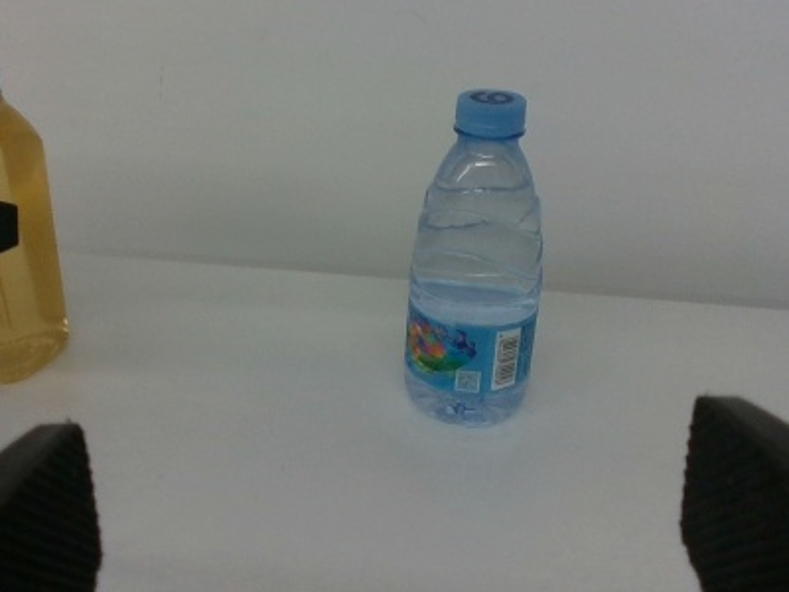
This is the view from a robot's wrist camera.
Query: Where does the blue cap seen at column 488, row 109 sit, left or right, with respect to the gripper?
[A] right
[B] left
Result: A
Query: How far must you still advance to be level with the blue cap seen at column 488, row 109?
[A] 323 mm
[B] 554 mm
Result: A
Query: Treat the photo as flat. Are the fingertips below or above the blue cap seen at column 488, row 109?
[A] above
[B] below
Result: B
